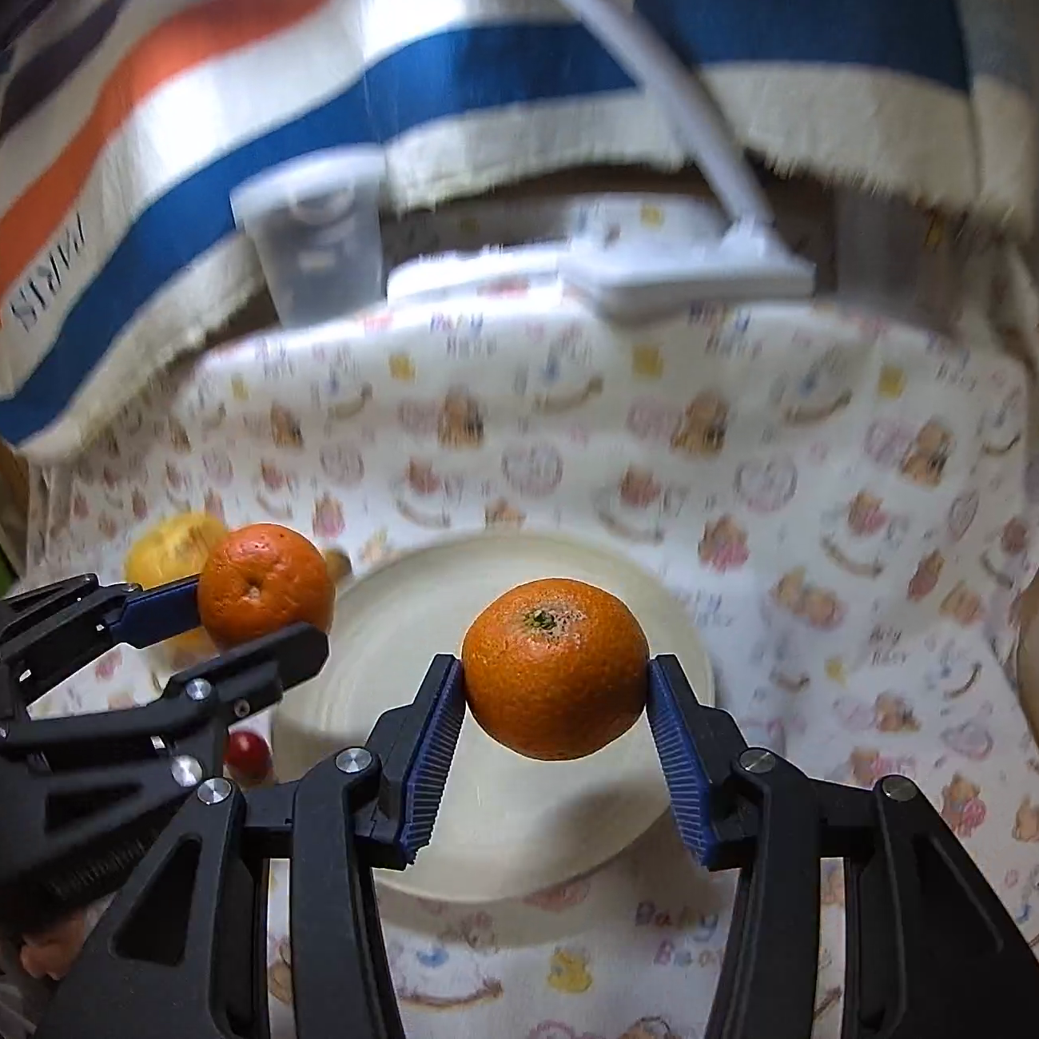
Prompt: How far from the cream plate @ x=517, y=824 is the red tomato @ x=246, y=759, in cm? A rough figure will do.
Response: approximately 13 centimetres

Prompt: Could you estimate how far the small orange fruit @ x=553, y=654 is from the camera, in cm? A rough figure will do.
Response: approximately 11 centimetres

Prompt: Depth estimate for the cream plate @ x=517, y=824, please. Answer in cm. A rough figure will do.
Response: approximately 17 centimetres

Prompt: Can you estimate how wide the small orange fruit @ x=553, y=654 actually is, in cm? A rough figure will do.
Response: approximately 4 centimetres

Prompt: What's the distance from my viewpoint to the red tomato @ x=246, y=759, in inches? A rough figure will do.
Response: approximately 7 inches

